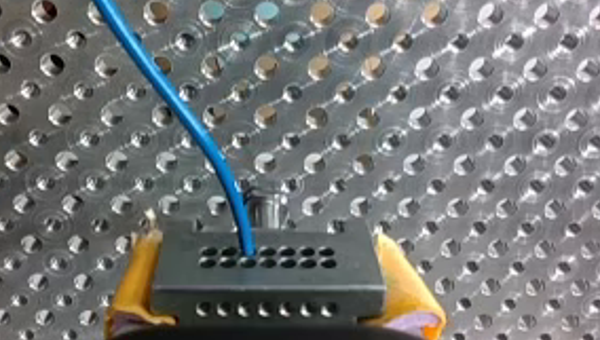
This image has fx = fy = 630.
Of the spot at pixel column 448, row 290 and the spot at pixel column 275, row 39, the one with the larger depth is the spot at pixel column 448, row 290.
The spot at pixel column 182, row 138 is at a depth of 251 millimeters.
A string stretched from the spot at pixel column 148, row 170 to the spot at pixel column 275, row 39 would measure 75 millimeters.
